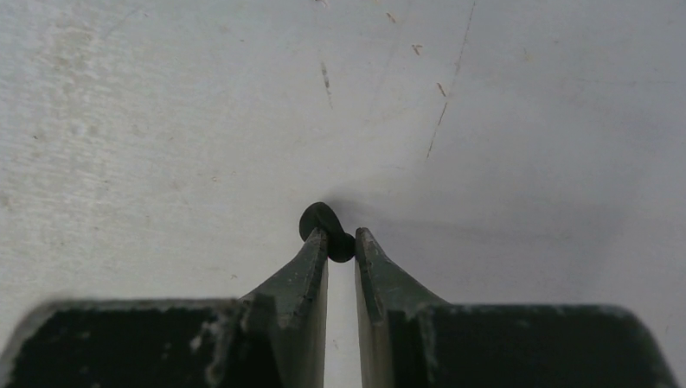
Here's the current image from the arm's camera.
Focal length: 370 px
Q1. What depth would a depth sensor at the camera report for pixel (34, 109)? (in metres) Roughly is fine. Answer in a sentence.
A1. The range from the camera to pixel (34, 109) is 0.14 m.

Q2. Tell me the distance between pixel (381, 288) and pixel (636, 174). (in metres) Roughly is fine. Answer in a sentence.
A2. The distance from pixel (381, 288) to pixel (636, 174) is 0.16 m.

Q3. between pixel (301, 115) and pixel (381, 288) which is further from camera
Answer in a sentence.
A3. Comparing how far pixel (301, 115) and pixel (381, 288) are from the camera, the farther is pixel (301, 115).

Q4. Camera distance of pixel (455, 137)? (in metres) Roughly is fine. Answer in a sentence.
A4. From the look of it, pixel (455, 137) is 0.16 m from the camera.

